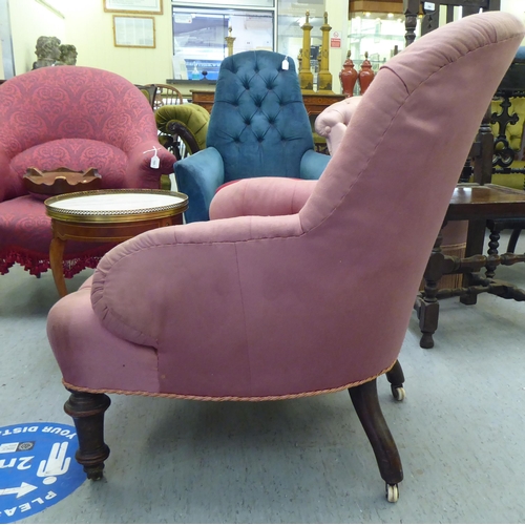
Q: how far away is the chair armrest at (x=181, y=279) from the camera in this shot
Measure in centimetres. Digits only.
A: 134
